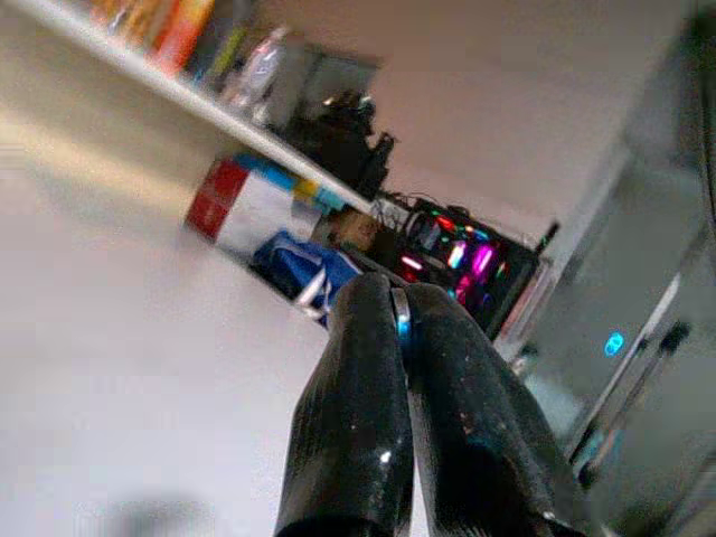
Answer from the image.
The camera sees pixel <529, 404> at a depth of 65 mm.
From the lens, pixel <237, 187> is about 1084 mm away.
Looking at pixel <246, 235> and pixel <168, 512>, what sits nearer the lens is pixel <168, 512>.
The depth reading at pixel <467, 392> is 64 mm.
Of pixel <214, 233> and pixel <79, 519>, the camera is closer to pixel <79, 519>.
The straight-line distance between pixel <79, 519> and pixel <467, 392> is 238 mm.
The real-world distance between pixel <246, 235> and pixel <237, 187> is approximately 132 mm.
